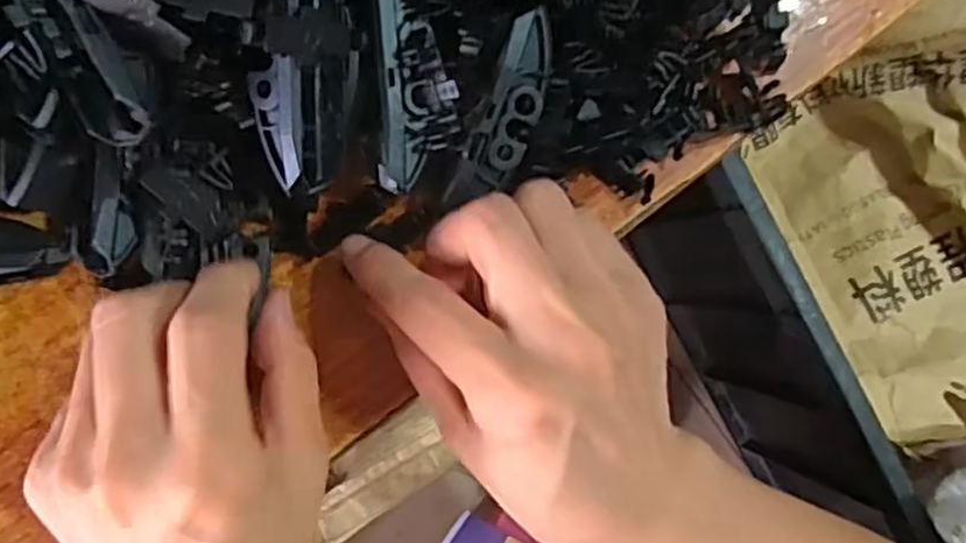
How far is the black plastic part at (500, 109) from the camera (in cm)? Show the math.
Edges: (539, 6), (459, 205)
Actual span ≈ 6.7 cm
Span in pixels = sqrt((539 - 459)^2 + (205 - 6)^2) = 214 px
Focal length ≈ 770 px
Distance from the camera = focal length * actual span / span in pixels = 770 * 6.7 / 214 = 24.1 cm
